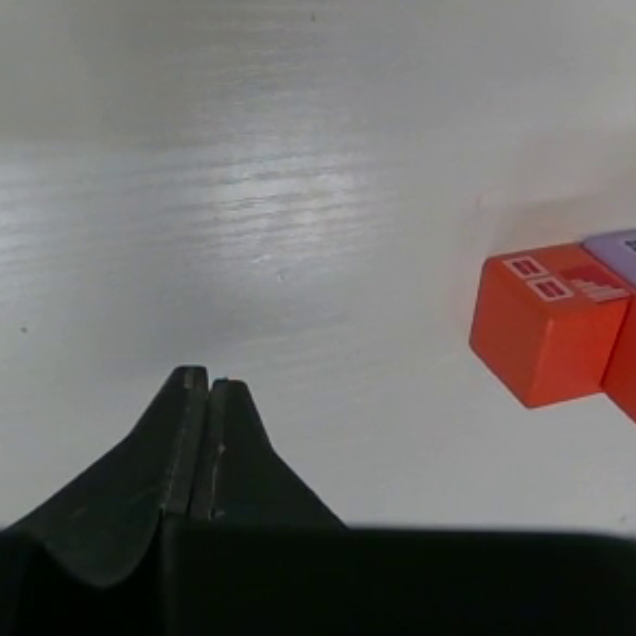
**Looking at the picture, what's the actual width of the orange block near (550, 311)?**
Close to 3.6 cm.

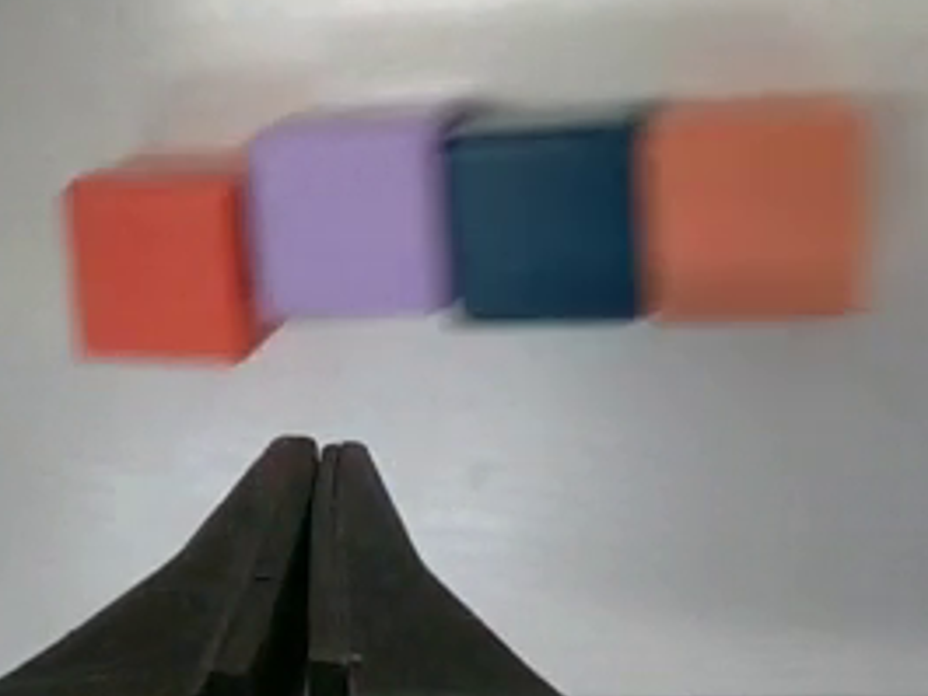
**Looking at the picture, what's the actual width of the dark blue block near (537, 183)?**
Close to 2.7 cm.

